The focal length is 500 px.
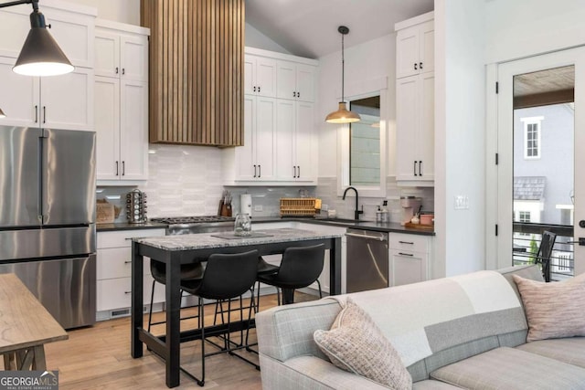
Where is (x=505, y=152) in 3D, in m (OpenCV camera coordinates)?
(1.99, -0.39, 4.64)

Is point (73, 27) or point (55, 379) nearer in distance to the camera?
point (55, 379)

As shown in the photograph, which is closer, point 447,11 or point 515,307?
point 515,307

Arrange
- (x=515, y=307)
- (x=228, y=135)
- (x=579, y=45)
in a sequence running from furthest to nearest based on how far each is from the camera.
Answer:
(x=228, y=135) > (x=579, y=45) > (x=515, y=307)

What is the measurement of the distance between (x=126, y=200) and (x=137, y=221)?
0.29m

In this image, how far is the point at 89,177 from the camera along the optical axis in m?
4.45

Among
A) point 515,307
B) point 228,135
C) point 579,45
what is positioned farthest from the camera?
point 228,135

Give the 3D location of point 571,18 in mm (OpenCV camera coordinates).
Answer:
(2317, -1464, 4121)

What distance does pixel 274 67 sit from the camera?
608 cm

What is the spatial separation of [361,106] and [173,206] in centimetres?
255

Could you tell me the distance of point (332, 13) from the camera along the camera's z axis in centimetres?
558

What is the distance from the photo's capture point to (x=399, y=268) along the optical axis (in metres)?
4.69

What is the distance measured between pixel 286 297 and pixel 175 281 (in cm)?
126

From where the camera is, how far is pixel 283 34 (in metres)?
6.25

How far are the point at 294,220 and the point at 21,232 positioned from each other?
113 inches

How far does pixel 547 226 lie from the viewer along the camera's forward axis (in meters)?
4.29

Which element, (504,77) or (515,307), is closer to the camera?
(515,307)

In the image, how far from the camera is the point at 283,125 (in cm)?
619

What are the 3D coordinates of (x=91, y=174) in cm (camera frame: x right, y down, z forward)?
(-180, -18, 446)

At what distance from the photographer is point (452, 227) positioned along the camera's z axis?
4438 mm

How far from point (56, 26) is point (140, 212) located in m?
1.95

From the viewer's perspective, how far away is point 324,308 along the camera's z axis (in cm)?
218

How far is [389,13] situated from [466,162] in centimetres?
184
